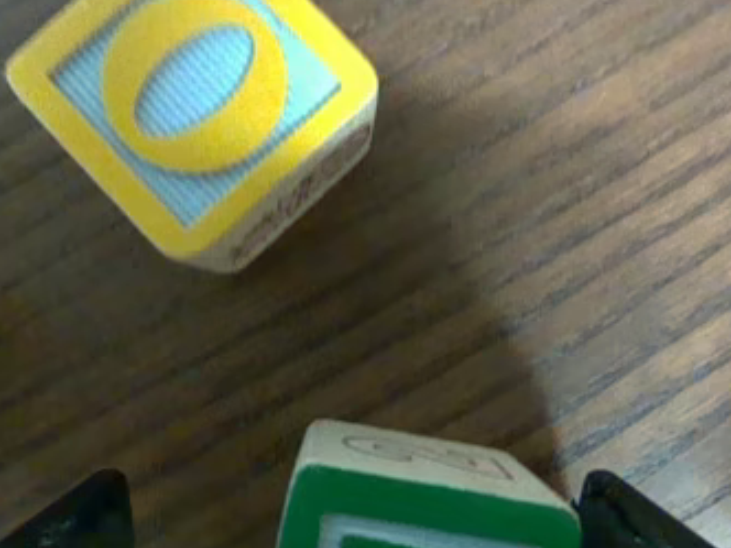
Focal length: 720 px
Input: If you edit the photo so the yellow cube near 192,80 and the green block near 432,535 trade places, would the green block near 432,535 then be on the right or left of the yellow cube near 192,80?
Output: left
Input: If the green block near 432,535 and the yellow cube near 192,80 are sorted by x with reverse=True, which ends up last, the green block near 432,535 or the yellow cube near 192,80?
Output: the yellow cube
